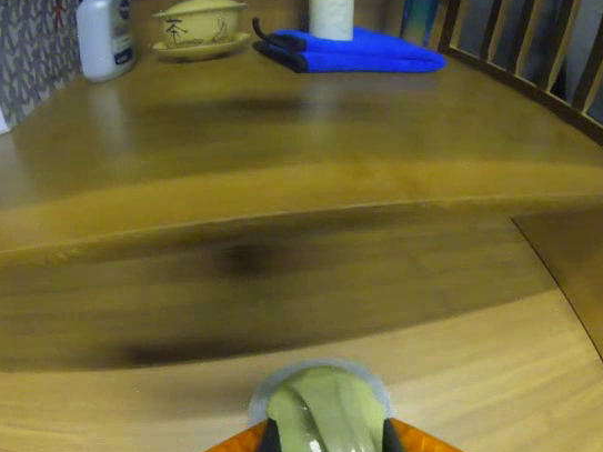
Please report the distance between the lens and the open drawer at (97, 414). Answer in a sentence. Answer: Measured from the camera, the open drawer at (97, 414) is 16.1 centimeters away.
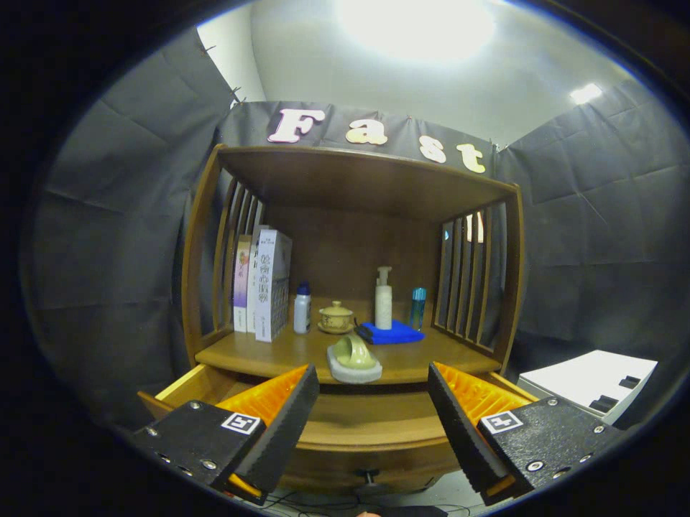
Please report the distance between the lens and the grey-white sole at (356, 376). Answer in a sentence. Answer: Measured from the camera, the grey-white sole at (356, 376) is 29.2 centimeters away.
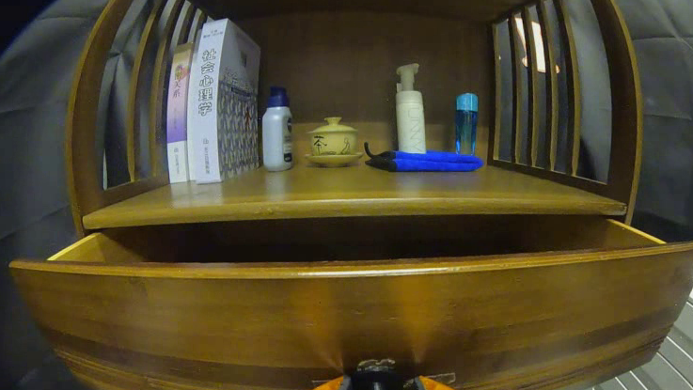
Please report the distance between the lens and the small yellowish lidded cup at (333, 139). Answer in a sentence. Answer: Measured from the camera, the small yellowish lidded cup at (333, 139) is 42.9 centimeters away.
